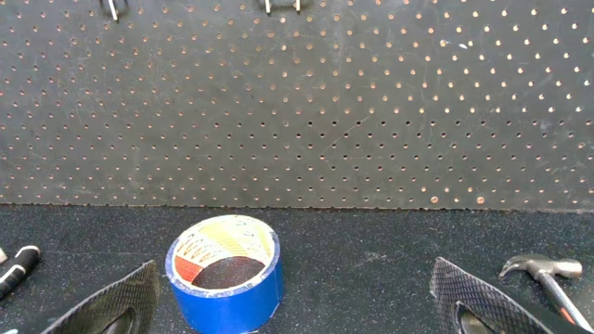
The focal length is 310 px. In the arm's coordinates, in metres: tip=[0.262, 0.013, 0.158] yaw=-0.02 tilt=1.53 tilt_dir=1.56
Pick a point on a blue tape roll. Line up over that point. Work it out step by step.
Blue tape roll: pixel (232, 310)
Where the gripper would land: below the image
Offset right in the image ~ -0.050 m
Offset up in the image ~ 0.066 m
Image right, in the arm's axes = (cos(yaw), sin(yaw)) = (cos(-0.02), sin(-0.02)) = (1.000, -0.020)
Image up, in the arm's axes = (-sin(yaw), cos(yaw)) = (0.020, 1.000)
Move = offset right * image right + offset up * image up = -0.050 * (1.000, -0.020) + 0.066 * (0.020, 1.000) = (-0.049, 0.067) m
New position = tip + move = (0.262, 0.013) + (-0.049, 0.067) = (0.213, 0.080) m
Length of the move = sqrt((-0.049)**2 + 0.067**2) = 0.083 m
Lined up before the move (within 0.02 m)? 0.083 >= 0.02, so no
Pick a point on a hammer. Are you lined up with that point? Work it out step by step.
Hammer: pixel (543, 267)
Where the gripper would land: below the image
Offset right in the image ~ 0.207 m
Offset up in the image ~ 0.116 m
Image right, in the arm's axes = (cos(yaw), sin(yaw)) = (cos(-0.02), sin(-0.02)) = (1.000, -0.020)
Image up, in the arm's axes = (-sin(yaw), cos(yaw)) = (0.020, 1.000)
Move = offset right * image right + offset up * image up = 0.207 * (1.000, -0.020) + 0.116 * (0.020, 1.000) = (0.209, 0.112) m
New position = tip + move = (0.262, 0.013) + (0.209, 0.112) = (0.471, 0.125) m
Length of the move = sqrt(0.209**2 + 0.112**2) = 0.237 m
Lined up (within 0.02 m)? 0.237 >= 0.02, so no
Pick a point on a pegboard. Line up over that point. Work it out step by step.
Pegboard: pixel (378, 103)
Where the gripper would land: below the image
Offset right in the image ~ 0.080 m
Offset up in the image ~ 0.240 m
Image right, in the arm's axes = (cos(yaw), sin(yaw)) = (cos(-0.02), sin(-0.02)) = (1.000, -0.020)
Image up, in the arm's axes = (-sin(yaw), cos(yaw)) = (0.020, 1.000)
Move = offset right * image right + offset up * image up = 0.080 * (1.000, -0.020) + 0.240 * (0.020, 1.000) = (0.085, 0.238) m
New position = tip + move = (0.262, 0.013) + (0.085, 0.238) = (0.347, 0.251) m
Length of the move = sqrt(0.085**2 + 0.238**2) = 0.253 m
Lined up before the move (within 0.02 m)? 0.253 >= 0.02, so no
